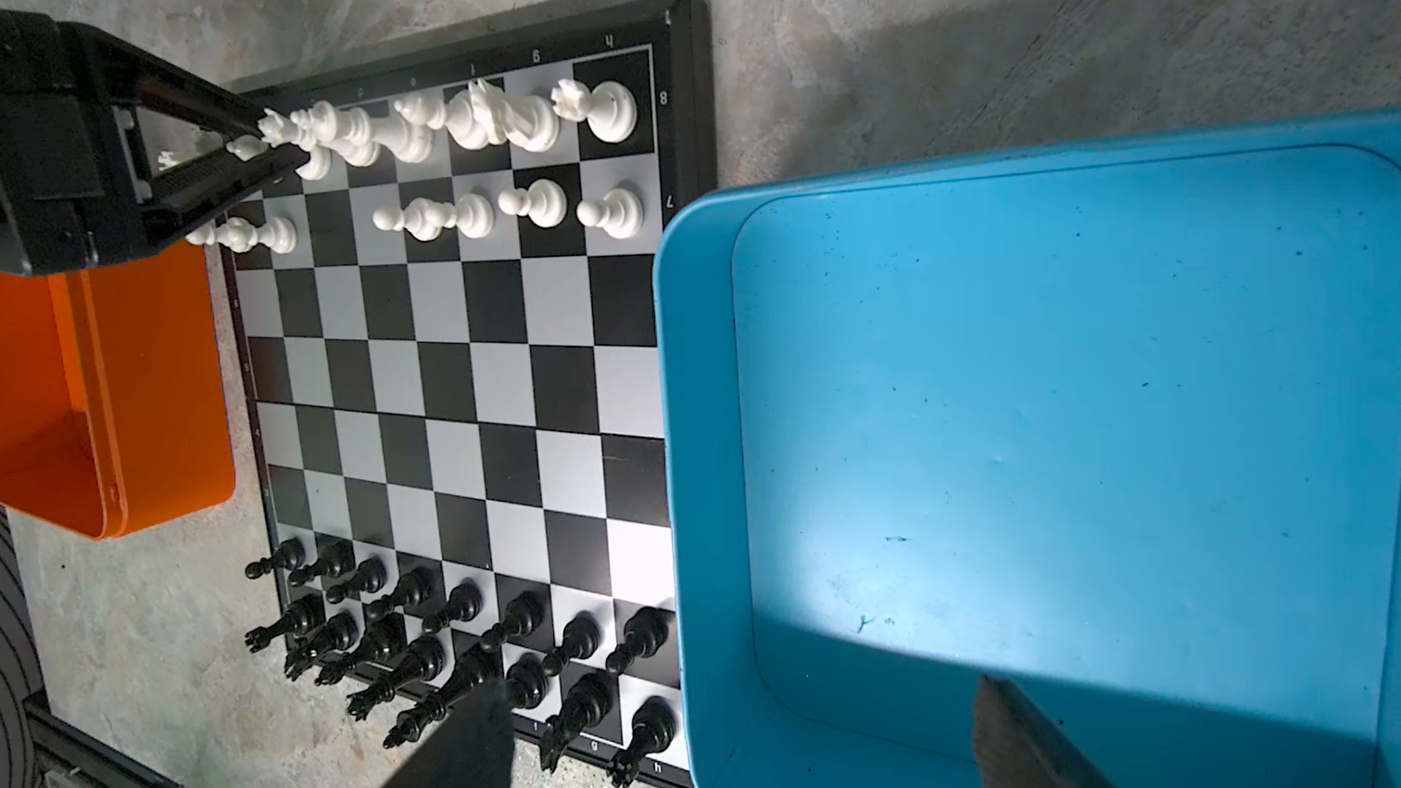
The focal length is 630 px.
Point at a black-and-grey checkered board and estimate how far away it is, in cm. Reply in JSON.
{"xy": [451, 364], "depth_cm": 27.0}
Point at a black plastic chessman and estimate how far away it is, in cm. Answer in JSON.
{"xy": [643, 631], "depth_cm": 24.2}
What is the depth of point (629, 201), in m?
0.216
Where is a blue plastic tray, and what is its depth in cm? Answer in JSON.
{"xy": [1118, 423], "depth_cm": 18.3}
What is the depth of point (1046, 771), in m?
0.069
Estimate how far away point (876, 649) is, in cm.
22.5
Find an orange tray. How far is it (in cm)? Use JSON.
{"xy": [81, 361], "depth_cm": 31.4}
